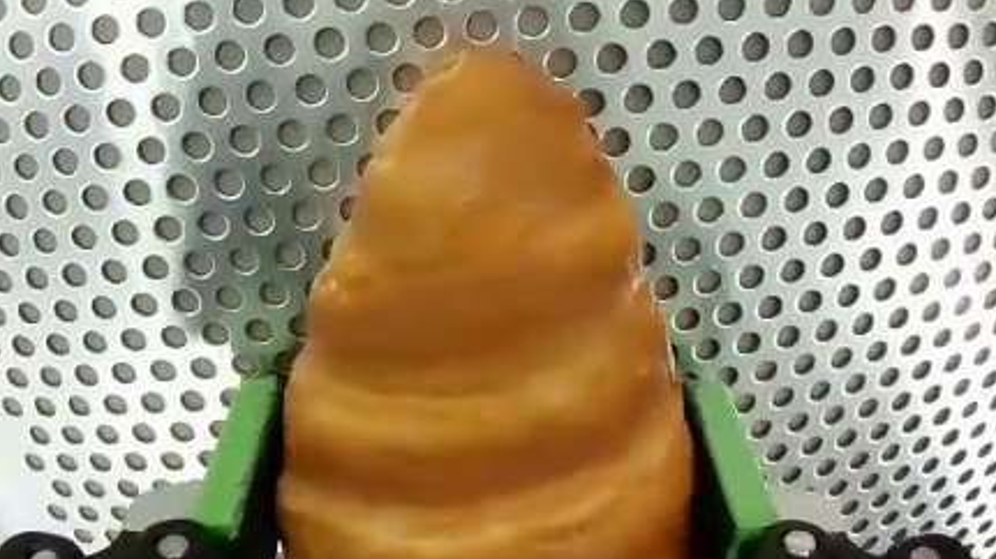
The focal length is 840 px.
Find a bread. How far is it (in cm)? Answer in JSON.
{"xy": [488, 472], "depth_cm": 10.2}
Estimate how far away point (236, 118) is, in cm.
13.2
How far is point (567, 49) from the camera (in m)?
0.133
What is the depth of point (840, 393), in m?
0.157
